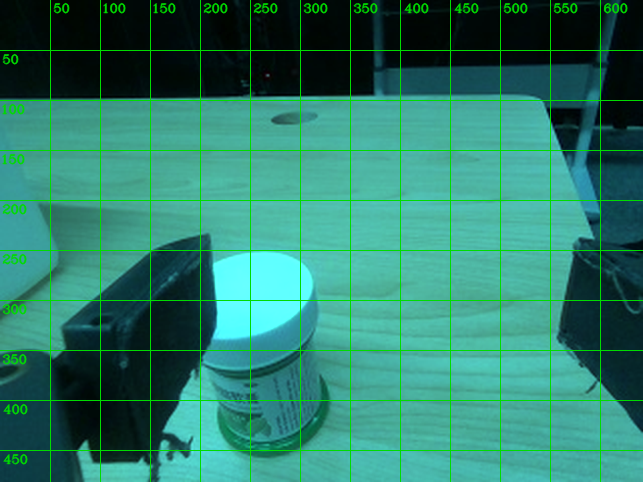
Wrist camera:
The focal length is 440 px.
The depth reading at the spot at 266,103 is 1.7 feet.
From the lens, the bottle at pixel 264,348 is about 0.4 feet away.
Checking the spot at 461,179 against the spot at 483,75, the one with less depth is the spot at 461,179.
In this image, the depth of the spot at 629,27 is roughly 5.6 feet.
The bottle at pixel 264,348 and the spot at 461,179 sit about 0.7 feet from each other.
